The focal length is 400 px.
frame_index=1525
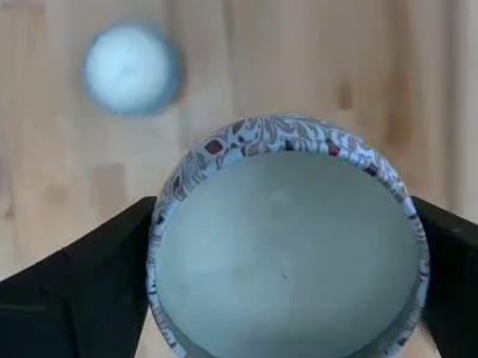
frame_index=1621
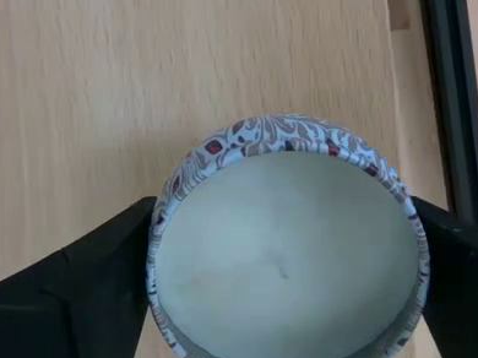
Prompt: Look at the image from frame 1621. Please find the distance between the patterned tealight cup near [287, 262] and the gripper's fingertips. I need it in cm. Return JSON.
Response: {"value_cm": 1.9}

